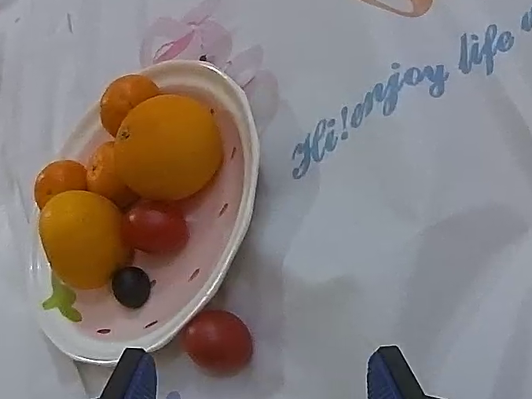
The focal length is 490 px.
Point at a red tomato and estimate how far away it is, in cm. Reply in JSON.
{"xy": [215, 338], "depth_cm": 22.5}
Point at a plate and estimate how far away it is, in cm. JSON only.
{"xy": [220, 211], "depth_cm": 27.3}
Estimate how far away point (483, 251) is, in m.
0.180
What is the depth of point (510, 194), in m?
0.182
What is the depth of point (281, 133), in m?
0.255
